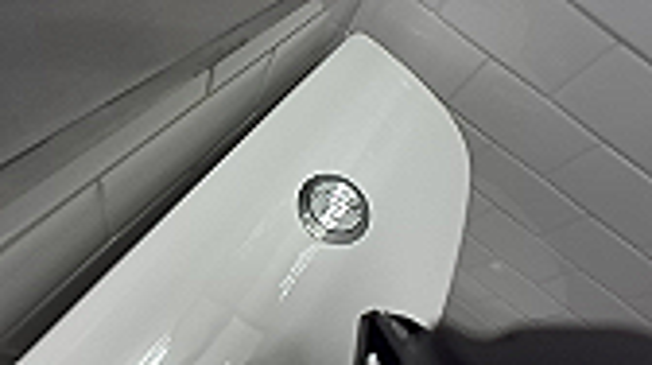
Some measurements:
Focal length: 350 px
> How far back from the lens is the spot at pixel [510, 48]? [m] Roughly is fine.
0.42 m
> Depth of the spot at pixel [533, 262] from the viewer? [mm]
549 mm
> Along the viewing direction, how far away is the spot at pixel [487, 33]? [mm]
418 mm
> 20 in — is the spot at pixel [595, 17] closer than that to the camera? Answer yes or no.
yes
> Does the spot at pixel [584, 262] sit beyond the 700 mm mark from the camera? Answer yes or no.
no
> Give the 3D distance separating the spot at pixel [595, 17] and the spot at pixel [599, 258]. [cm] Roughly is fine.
32 cm
